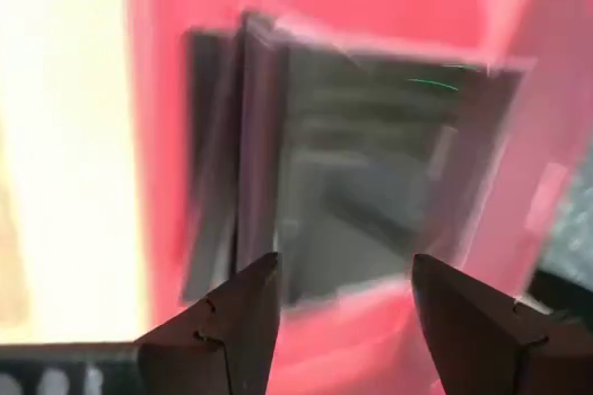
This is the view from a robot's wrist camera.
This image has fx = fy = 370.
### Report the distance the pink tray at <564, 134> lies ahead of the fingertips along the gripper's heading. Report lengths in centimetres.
7.2 cm

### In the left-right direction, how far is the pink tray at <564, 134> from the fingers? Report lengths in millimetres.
right by 103 mm

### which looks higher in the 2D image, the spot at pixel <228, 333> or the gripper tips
the gripper tips

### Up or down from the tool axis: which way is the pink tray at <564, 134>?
up

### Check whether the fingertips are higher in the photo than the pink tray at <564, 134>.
no

